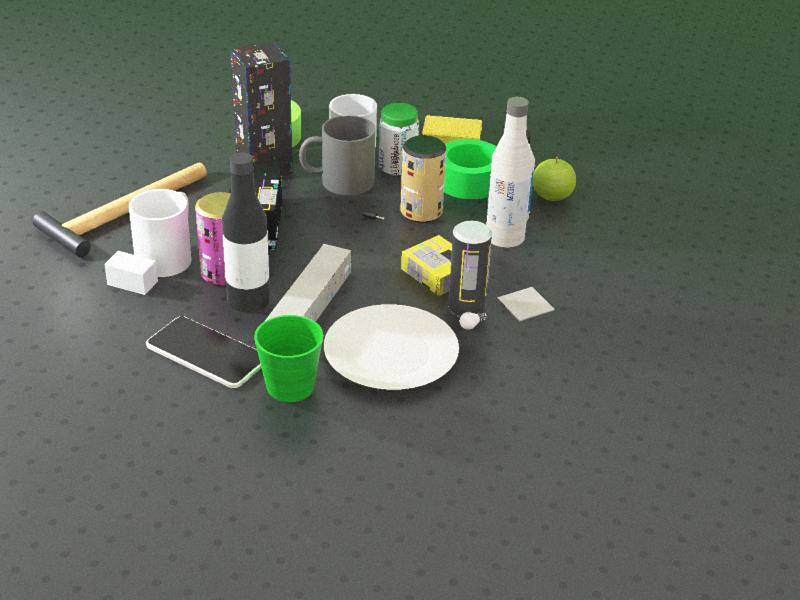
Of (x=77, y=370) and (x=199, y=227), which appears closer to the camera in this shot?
(x=77, y=370)

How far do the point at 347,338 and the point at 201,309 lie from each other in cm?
21.8

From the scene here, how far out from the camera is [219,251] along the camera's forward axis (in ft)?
5.83

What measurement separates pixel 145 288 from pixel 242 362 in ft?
0.71

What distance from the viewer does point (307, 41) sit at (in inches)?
97.01

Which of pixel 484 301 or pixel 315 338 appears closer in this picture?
pixel 315 338

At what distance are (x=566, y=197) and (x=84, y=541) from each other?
0.96 m

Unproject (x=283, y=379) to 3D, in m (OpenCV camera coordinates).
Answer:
(-0.146, 0.100, 1.590)

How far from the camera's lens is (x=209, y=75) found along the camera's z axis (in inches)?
92.02

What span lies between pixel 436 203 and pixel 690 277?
1.306ft

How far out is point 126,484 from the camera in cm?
149.6

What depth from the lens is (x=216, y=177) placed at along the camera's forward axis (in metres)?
2.05

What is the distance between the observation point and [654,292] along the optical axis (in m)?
1.84

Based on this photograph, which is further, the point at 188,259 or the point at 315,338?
the point at 188,259

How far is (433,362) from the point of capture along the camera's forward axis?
1.68 metres

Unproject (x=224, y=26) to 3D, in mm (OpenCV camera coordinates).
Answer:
(-348, -542, 2507)

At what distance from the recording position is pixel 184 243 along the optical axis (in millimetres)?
1822
